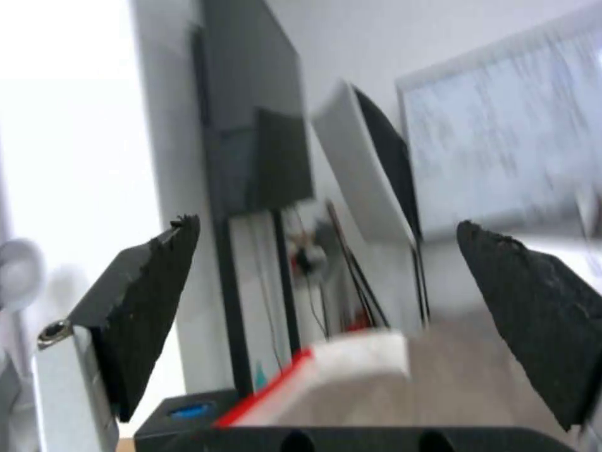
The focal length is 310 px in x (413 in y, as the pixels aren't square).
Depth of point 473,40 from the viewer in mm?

About 2455 millimetres.

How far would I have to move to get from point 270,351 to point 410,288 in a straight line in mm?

About 1889 millimetres.

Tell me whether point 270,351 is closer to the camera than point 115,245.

No.

